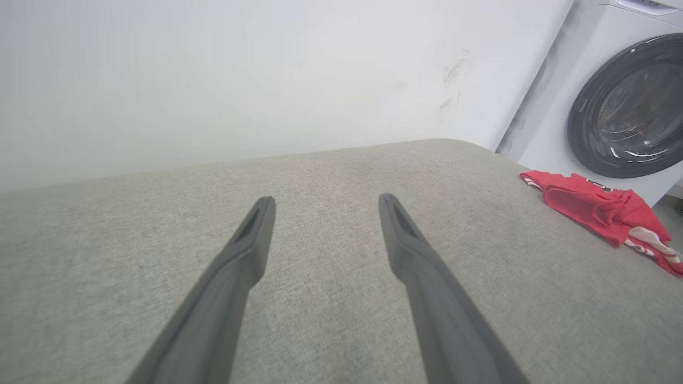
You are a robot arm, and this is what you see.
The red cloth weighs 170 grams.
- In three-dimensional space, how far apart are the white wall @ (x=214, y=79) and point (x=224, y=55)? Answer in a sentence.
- The actual distance between the white wall @ (x=214, y=79) and point (x=224, y=55) is close to 1.6 inches.
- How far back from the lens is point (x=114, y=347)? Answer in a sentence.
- The distance from the camera to point (x=114, y=347) is 4.9 inches.
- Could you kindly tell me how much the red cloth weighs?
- The red cloth weighs 170 grams.
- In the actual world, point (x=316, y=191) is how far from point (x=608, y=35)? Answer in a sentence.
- The Euclidean distance from point (x=316, y=191) to point (x=608, y=35) measures 40.2 inches.
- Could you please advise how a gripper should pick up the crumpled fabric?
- Pinch a raised fold gently and lift it slowly so that it doesn't snag.
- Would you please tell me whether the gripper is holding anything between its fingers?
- No, there is nothing between the gripper's fingers.
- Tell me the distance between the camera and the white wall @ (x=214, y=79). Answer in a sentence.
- In this image, the depth of the white wall @ (x=214, y=79) is roughly 15.8 inches.
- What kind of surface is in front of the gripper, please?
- A flat, speckled grey surface.
